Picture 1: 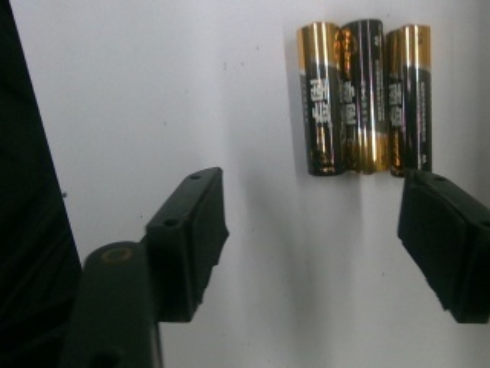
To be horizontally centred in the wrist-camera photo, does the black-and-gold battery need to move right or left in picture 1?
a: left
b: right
a
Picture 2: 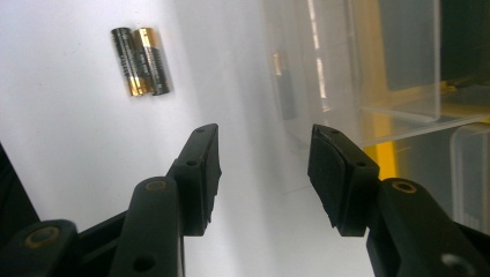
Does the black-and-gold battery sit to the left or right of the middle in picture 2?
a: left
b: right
a
